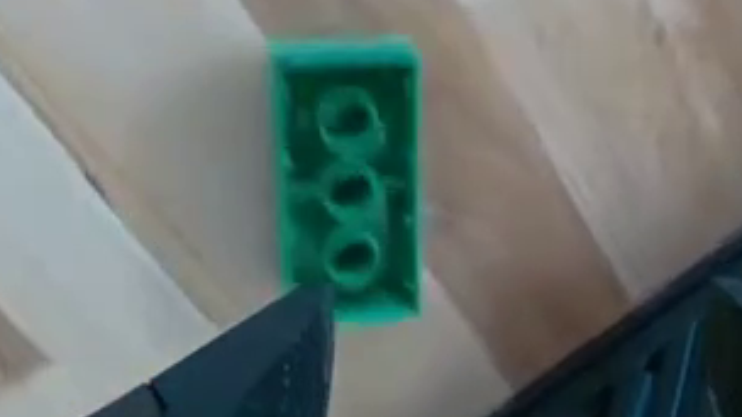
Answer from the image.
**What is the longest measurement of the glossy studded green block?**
6.7 centimeters

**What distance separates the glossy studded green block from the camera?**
17.8 centimeters

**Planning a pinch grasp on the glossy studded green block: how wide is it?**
3.2 centimeters

